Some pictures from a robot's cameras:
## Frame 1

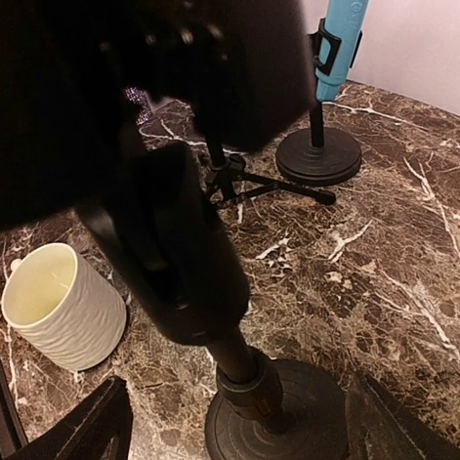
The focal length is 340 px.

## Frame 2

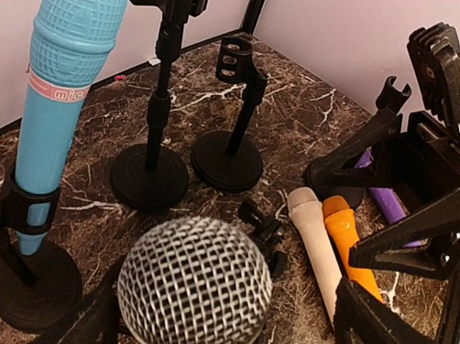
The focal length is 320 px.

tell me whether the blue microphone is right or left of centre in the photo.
Left.
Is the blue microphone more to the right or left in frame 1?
Right.
